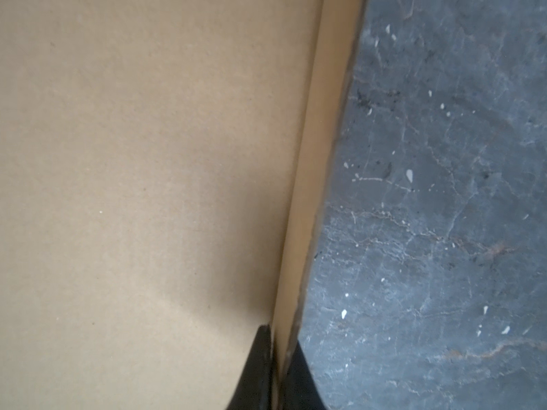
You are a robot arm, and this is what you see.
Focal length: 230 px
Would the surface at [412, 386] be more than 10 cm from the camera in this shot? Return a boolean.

true

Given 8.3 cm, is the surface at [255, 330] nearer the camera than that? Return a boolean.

false

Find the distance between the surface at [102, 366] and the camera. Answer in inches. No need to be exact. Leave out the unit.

5

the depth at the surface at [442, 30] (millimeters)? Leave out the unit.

140

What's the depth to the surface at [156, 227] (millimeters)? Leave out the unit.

117

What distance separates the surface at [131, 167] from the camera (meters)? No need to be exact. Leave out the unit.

0.11

